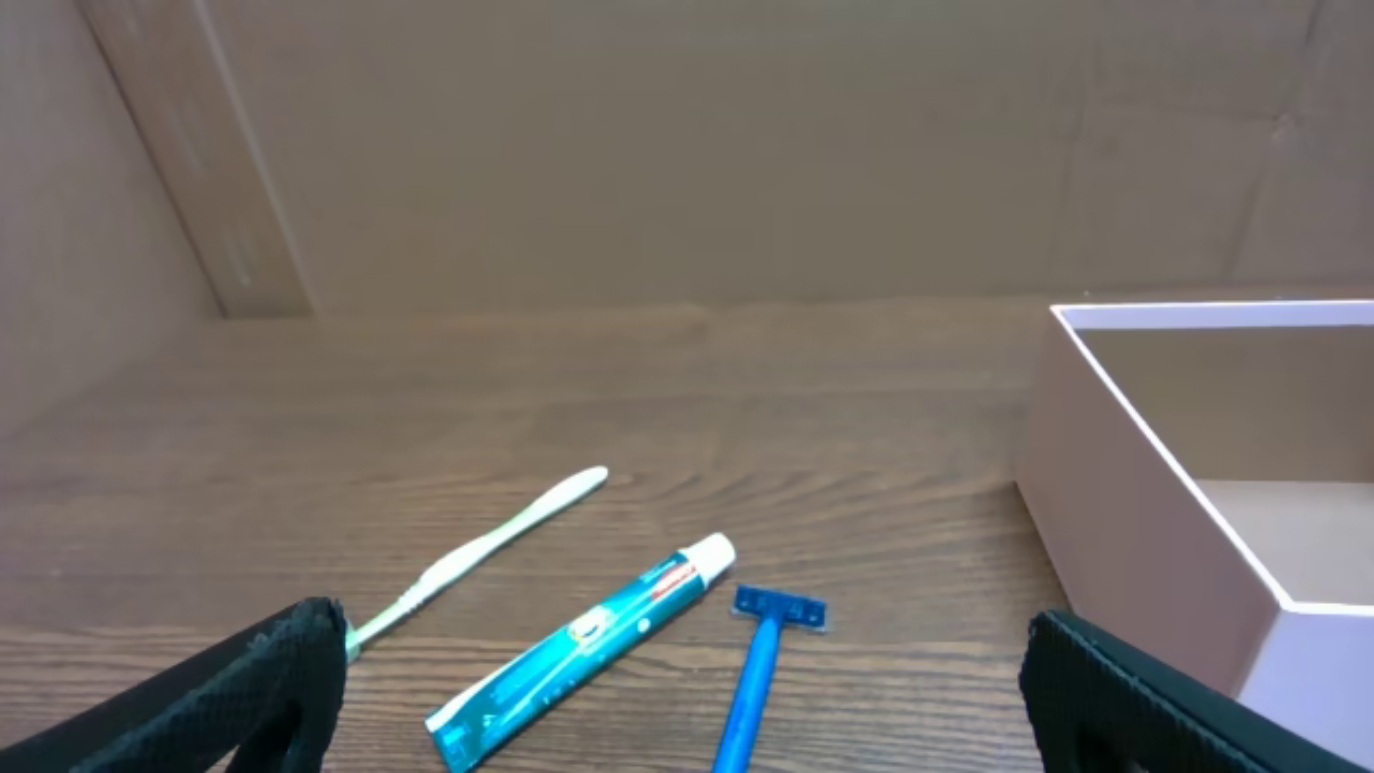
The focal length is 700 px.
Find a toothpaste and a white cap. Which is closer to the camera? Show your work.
Toothpaste: at (512, 696), depth ≈ 27.1 cm
White cap: at (709, 555), depth ≈ 32.0 cm
Depths: 27.1 < 32.0
Answer: toothpaste
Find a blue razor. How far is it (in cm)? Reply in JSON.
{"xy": [780, 608], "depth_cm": 30.1}
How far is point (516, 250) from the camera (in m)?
0.613
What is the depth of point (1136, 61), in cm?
49.8
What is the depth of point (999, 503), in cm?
36.4
